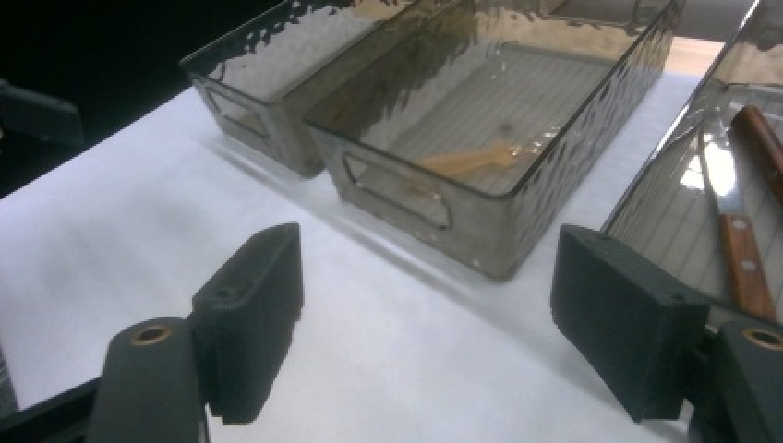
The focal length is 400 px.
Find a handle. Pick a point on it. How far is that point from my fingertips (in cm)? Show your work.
Where the fingertips would meet: at (422, 245), depth ≈ 11.2 cm
Handle: at (752, 296), depth ≈ 19.4 cm
Forward = object depth − fingertip depth = 19.4 − 11.2 = 8.2 cm
Right of the fingertips ≈ 16.7 cm
Down from the fingertips ≈ 3.0 cm
Distance = √(forward² + right² + down²) = √(8.2² + 16.7² + 3.0²) = 18.8 cm
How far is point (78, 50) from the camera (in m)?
0.488
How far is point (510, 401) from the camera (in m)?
0.198
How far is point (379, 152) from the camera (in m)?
0.224
